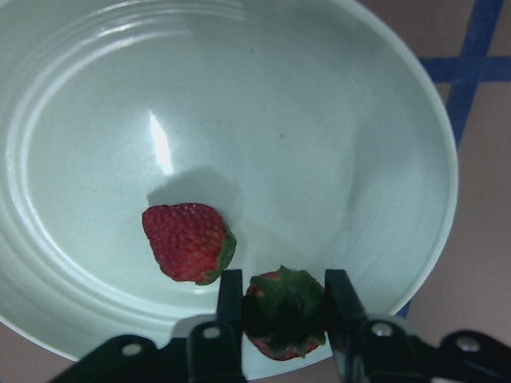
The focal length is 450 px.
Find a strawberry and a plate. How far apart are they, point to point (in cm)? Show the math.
Strawberry: pixel (192, 240), depth ≈ 17.0 cm
Plate: pixel (113, 88), depth ≈ 15.4 cm
Difference across the image ≈ 6.0 cm
Depth difference = 17.0 - 15.4 = 1.6 cm
Total distance = √(difference across the image² + depth difference²) = √(6.0² + 1.6²) = 6.2 cm
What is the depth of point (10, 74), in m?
0.142
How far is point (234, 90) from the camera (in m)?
0.156
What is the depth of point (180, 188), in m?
0.180
